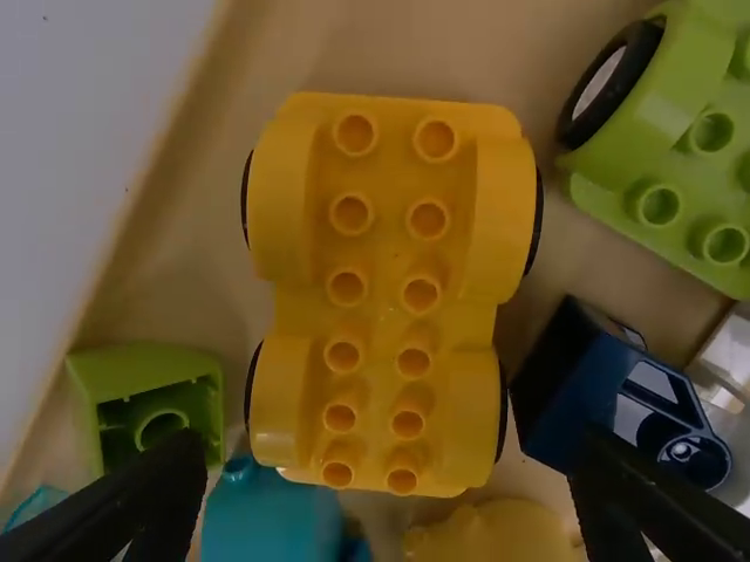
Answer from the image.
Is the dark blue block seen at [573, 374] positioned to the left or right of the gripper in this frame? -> Right
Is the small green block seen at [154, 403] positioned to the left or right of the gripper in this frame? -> Left
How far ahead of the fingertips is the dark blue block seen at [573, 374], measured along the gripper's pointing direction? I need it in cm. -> 1.1 centimetres
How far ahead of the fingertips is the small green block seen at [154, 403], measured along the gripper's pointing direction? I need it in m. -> 0.023 metres
